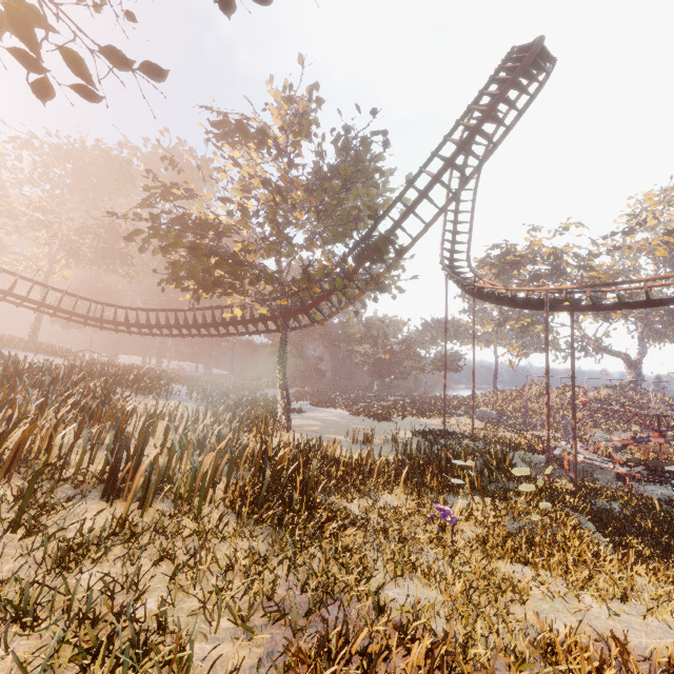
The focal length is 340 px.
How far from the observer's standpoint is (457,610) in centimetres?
471

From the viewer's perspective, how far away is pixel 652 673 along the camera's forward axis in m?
4.51

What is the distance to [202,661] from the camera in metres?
2.95

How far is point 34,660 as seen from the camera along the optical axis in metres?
2.71

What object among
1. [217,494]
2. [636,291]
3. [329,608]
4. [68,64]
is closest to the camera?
[329,608]

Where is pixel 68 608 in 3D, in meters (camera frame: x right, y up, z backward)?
(-2.50, -2.53, -3.15)

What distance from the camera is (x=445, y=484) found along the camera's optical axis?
12.6 meters

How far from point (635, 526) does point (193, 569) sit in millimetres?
16257

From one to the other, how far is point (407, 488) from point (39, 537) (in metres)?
10.9

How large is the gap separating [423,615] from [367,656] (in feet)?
4.97

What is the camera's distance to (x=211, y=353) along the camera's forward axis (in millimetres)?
71438

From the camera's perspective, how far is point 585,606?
18.3 feet

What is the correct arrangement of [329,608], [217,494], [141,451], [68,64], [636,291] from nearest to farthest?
[329,608]
[68,64]
[141,451]
[217,494]
[636,291]

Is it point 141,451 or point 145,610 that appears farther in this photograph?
point 141,451

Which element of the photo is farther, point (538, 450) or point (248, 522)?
point (538, 450)

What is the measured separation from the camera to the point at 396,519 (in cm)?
912

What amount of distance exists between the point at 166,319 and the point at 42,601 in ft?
81.3

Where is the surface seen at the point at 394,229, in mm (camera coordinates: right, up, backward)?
(2805, 5275, -16469)

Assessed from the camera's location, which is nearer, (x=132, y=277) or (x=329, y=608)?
(x=329, y=608)

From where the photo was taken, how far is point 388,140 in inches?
734

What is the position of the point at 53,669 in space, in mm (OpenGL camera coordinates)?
(-2120, -2482, -2518)

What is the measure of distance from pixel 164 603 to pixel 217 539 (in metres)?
1.92

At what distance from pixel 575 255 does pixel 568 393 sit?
2178cm
